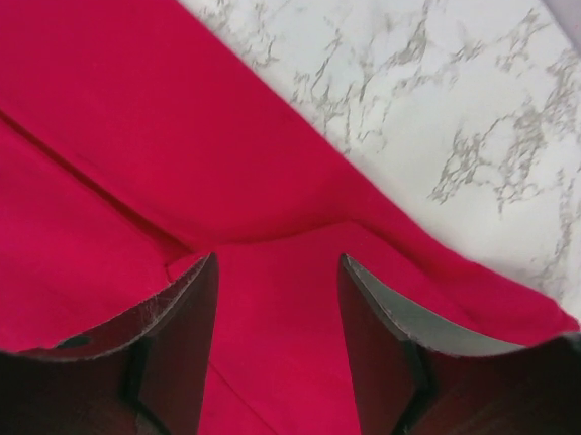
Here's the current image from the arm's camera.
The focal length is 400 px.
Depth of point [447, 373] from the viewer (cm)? 5.4 centimetres
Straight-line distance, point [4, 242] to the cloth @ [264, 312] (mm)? 152 millimetres
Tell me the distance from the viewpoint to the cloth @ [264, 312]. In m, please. 0.245 metres
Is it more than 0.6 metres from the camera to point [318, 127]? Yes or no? No
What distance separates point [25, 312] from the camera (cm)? 21.8 centimetres
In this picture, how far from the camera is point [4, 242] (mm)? 214 millimetres
